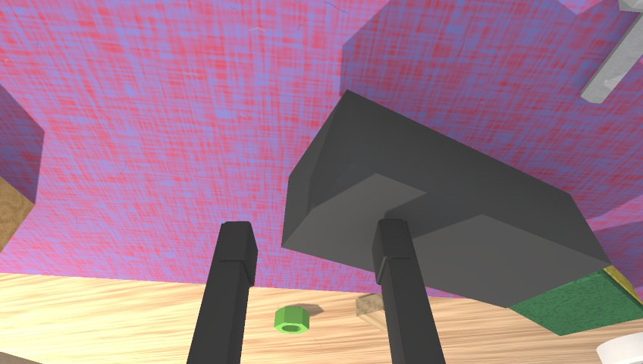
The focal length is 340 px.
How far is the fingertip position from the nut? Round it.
0.18 metres.
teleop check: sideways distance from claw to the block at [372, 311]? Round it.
0.04 metres right.
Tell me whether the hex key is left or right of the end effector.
Right.
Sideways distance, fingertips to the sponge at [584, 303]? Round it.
0.16 metres right.
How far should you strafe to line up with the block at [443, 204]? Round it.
0.04 metres right.
